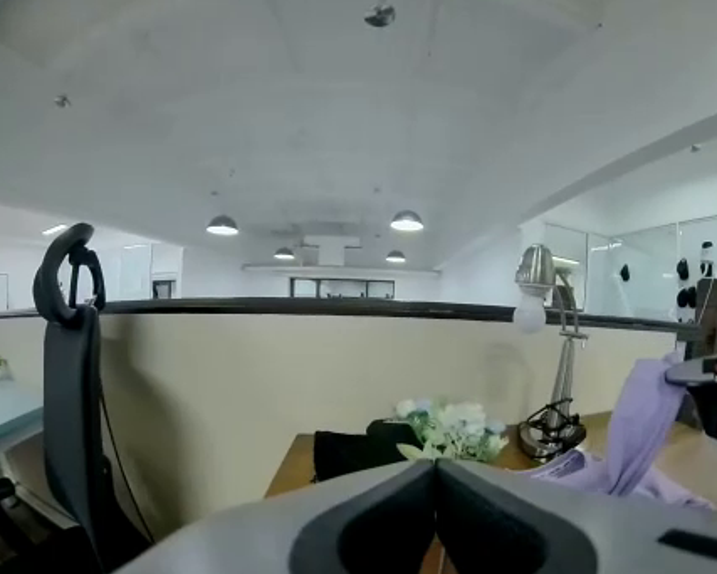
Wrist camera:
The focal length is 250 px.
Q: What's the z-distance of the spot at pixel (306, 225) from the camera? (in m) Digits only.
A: 5.568
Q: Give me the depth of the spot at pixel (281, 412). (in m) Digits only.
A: 0.506
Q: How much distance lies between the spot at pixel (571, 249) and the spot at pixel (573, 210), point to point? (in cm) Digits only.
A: 59.3
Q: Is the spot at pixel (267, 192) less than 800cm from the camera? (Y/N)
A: Y.
